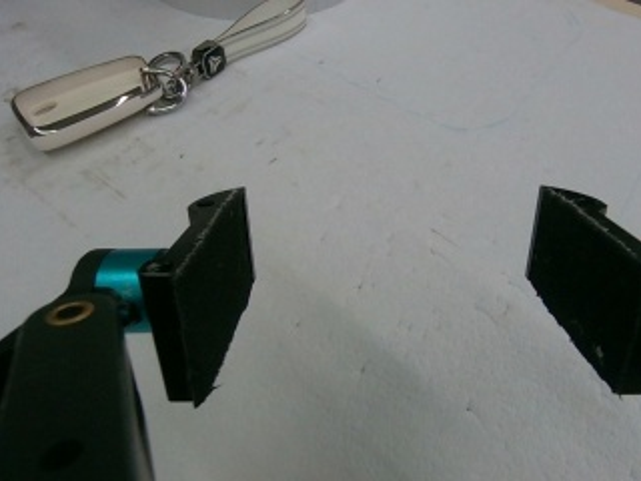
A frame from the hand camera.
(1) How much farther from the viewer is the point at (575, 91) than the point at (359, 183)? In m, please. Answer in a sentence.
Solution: Along the depth axis, the point at (575, 91) lies beyond the point at (359, 183) by 0.042 metres.
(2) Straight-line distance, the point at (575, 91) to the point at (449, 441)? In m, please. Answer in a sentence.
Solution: distance from the point at (575, 91) to the point at (449, 441) is roughly 0.218 metres
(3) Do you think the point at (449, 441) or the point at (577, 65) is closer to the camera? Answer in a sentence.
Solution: Depth-wise, of the point at (449, 441) and the point at (577, 65), the nearer is the point at (449, 441).
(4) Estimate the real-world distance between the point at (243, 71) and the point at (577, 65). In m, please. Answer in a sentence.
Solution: The Euclidean distance from the point at (243, 71) to the point at (577, 65) measures 0.208 metres.
